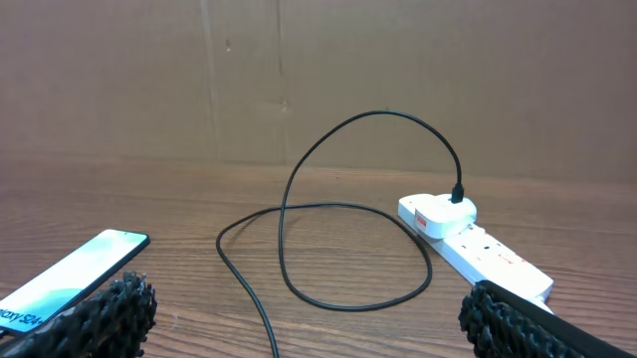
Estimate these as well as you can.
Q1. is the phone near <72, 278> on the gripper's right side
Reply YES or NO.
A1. NO

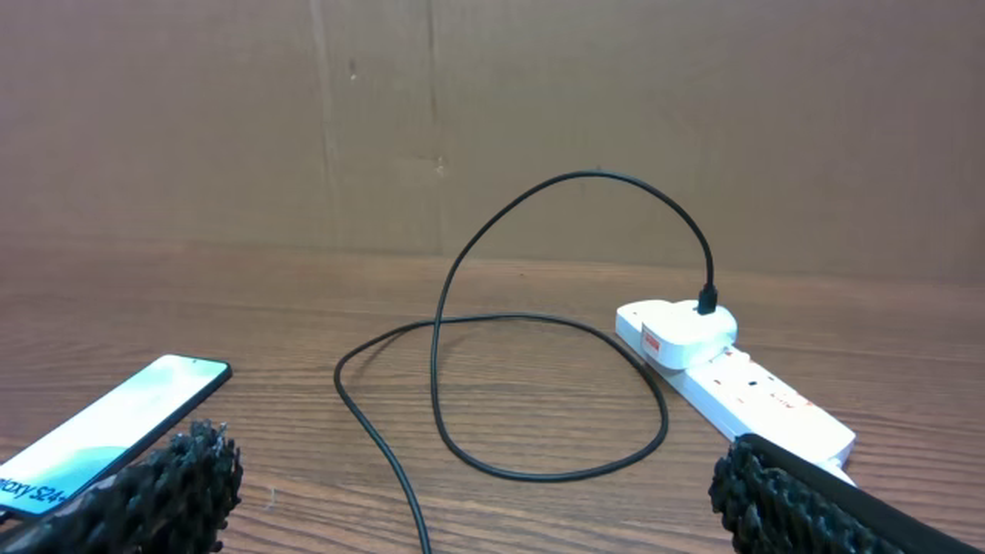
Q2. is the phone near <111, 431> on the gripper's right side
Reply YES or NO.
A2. NO

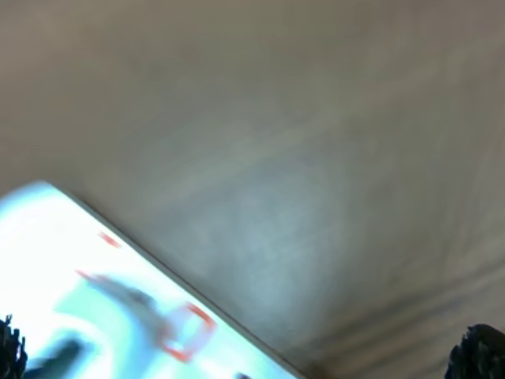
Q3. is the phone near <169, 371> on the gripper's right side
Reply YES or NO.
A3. NO

